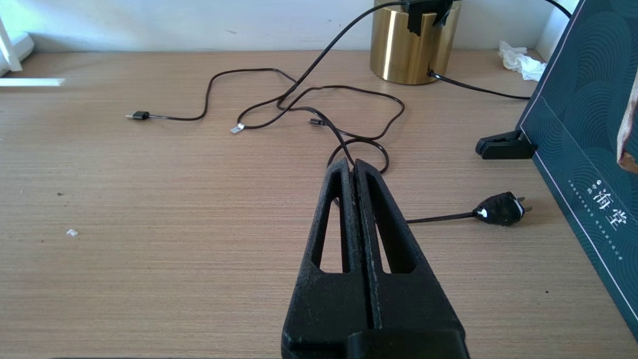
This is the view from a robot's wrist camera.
Which has the larger distance to the camera, the black plug seen at 499,209 or the surface at 233,178?
the surface at 233,178
From where the camera stands, is the surface at 393,73 or the dark teal patterned box seen at 592,122 closer?
the dark teal patterned box seen at 592,122
What depth would a depth sensor at the camera report for the surface at 138,103?
487 mm
